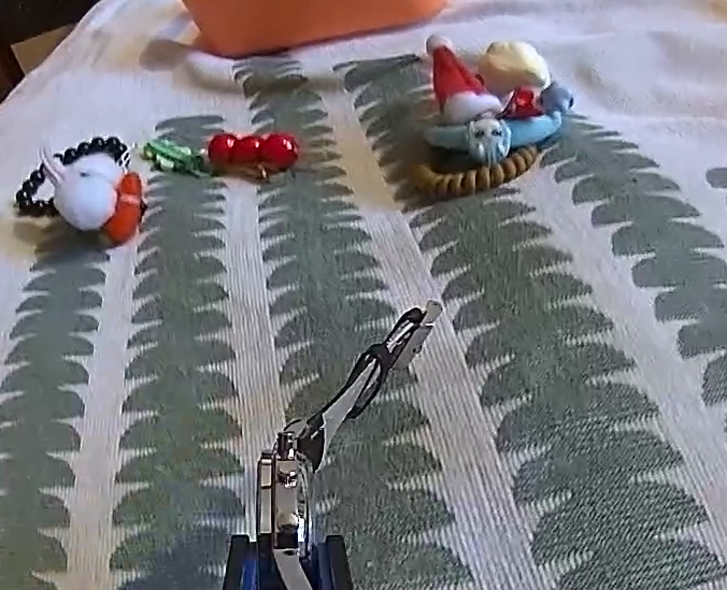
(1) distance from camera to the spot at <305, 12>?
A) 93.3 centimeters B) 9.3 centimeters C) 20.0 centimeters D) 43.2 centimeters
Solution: D
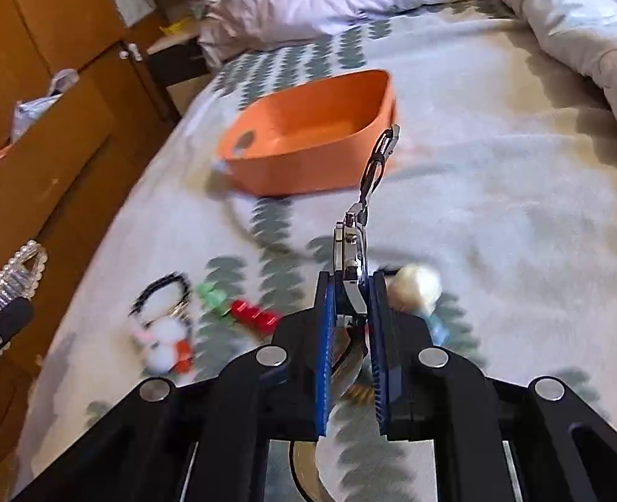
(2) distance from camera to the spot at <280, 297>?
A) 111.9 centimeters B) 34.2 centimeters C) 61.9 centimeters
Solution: B
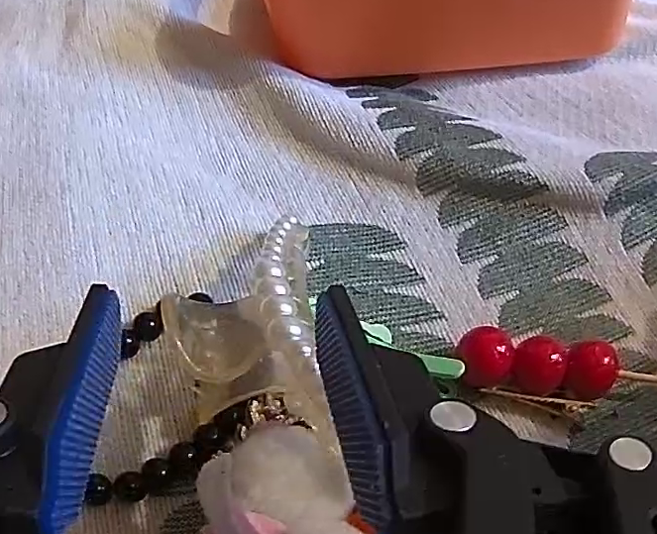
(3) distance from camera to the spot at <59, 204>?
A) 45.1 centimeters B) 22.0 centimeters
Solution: B
